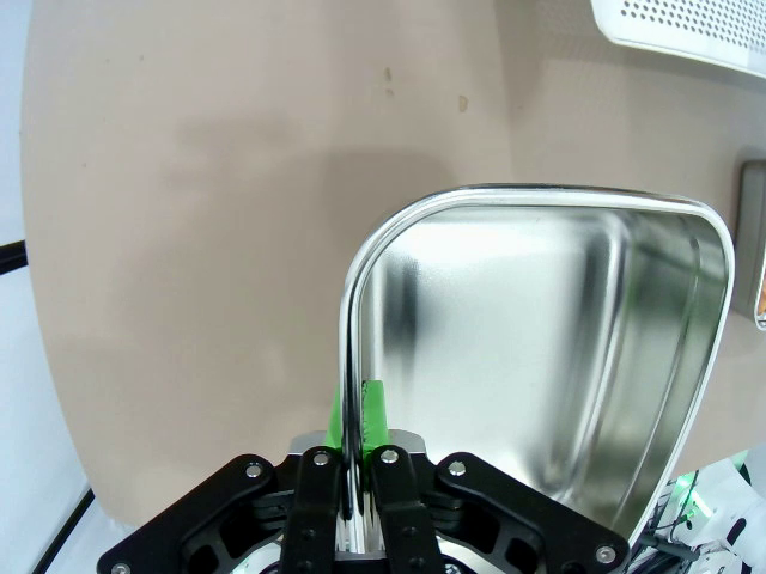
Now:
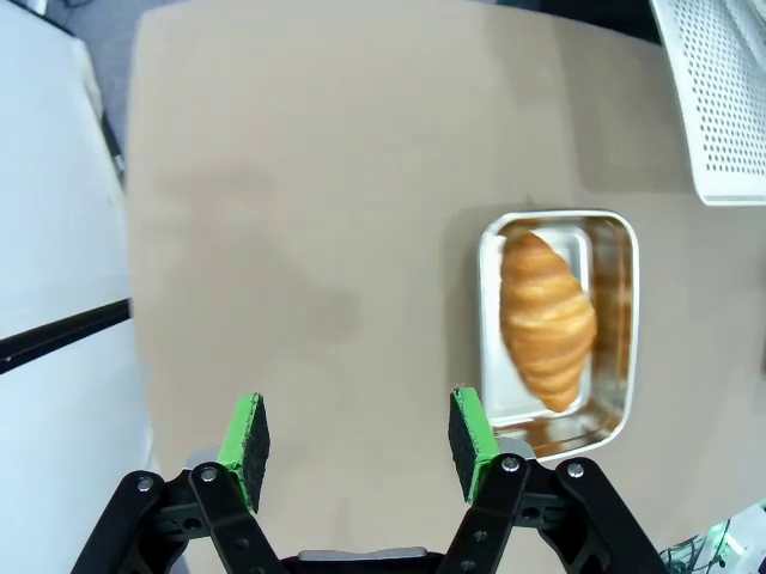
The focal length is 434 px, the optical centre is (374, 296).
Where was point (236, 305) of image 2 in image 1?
[94, 205]
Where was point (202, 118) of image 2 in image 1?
[73, 41]
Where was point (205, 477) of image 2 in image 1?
on the gripper
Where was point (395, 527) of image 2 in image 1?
[258, 438]
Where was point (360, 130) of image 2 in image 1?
[202, 29]
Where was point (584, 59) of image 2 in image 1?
out of view
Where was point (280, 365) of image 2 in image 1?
[132, 261]
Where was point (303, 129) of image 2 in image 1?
[152, 36]
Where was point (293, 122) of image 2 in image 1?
[144, 31]
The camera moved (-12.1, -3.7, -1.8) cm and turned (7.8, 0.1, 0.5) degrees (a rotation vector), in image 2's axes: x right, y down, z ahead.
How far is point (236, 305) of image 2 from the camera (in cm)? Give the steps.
In image 1: (94, 205)
Lens distortion: too large to triangulate
Depth by eye ≈ 31.9 cm
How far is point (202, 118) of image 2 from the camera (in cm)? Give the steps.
In image 1: (73, 41)
Lens distortion: too large to triangulate
Depth by eye ≈ 29.7 cm
